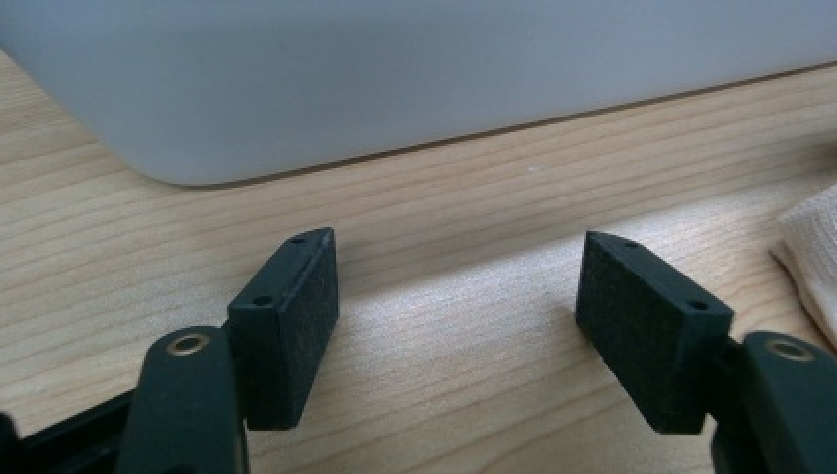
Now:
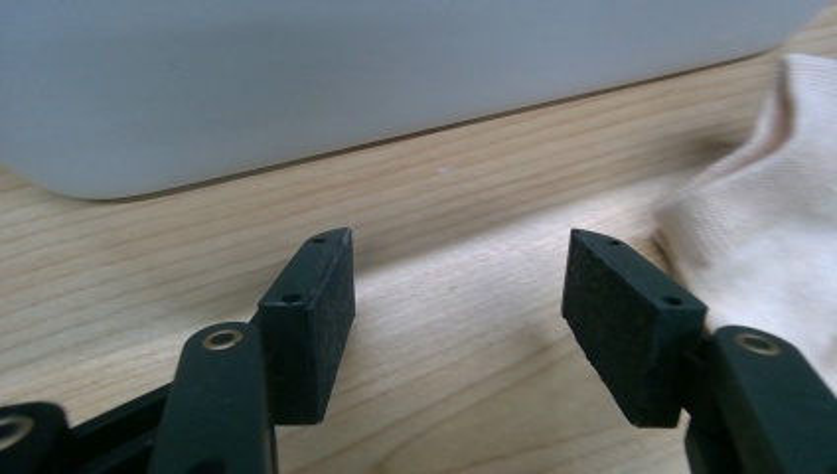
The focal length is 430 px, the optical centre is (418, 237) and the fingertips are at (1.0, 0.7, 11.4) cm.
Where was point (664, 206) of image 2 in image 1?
[790, 216]
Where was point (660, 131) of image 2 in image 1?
[774, 134]
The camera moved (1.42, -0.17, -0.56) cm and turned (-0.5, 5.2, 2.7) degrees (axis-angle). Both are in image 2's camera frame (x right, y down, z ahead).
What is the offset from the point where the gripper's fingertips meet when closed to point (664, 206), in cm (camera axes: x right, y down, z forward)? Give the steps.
Same point in image 1: (790, 216)
Lens distortion: small
With the camera's turn undone = (790, 216) rotated by (0.5, -5.2, -2.7) degrees = (725, 198)
Disparity in x = 725 − 664 = 61 px
Pixels from centre = 725 − 418 = 307 px
Depth = (focal length × move right − pixels from centre × move ahead) / disparity = (430 × 1.42 − 307 × (-0.56)) / 61 = (610.6 − (-171.92)) / 61 = 782.52 / 61 = 12.8 cm
Right of the camera = (x − centre x) × depth / focal length = (664 − 418) × 12.8 / 430 = 7.3 cm
Down from the camera = (y − centre y) × depth / focal length = (206 − 237) × 12.8 / 430 = -0.9 cm
From the fingertips = (right, down, depth) − fingertips = (7.3, -0.9, 12.8) − (1.0, 0.7, 11.4) = (6.3, -1.6, 1.4) cm
Between the fingers? no
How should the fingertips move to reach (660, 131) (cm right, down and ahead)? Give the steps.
Same point in image 1: (774, 134)
Lens distortion: small
With the camera's turn undone = (774, 134) rotated by (0.5, -5.2, -2.7) degrees = (709, 122)
Disparity in x = 709 − 660 = 49 px
Pixels from centre = 709 − 418 = 291 px
Depth = (focal length × move right − pixels from centre × move ahead) / disparity = (430 × 1.42 − 291 × (-0.56)) / 49 = (610.6 − (-162.96)) / 49 = 773.56 / 49 = 15.8 cm
Right of the camera = (x − centre x) × depth / focal length = (660 − 418) × 15.8 / 430 = 8.9 cm
Down from the camera = (y − centre y) × depth / focal length = (131 − 237) × 15.8 / 430 = -3.9 cm
From the fingertips = (right, down, depth) − fingertips = (8.9, -3.9, 15.8) − (1.0, 0.7, 11.4) = (7.9, -4.6, 4.4) cm
Between the fingers? no
